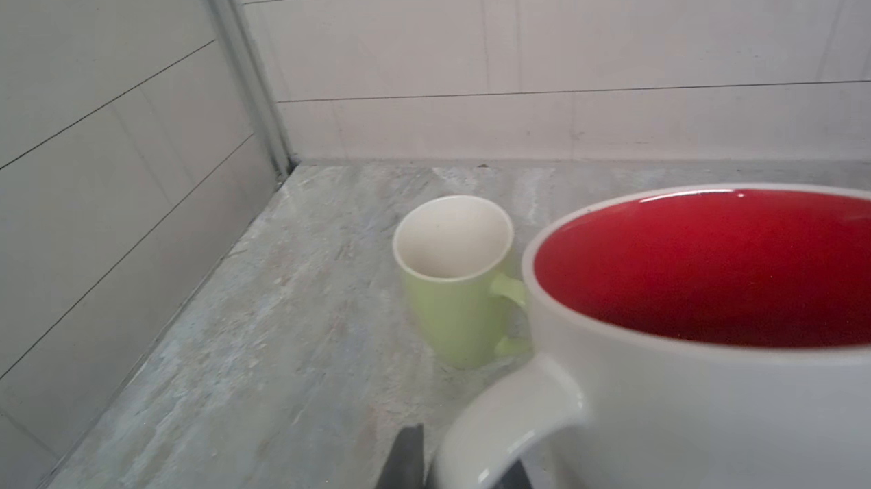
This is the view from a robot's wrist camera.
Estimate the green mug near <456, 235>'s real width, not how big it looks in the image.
roughly 0.068m
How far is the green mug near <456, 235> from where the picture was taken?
roughly 0.350m
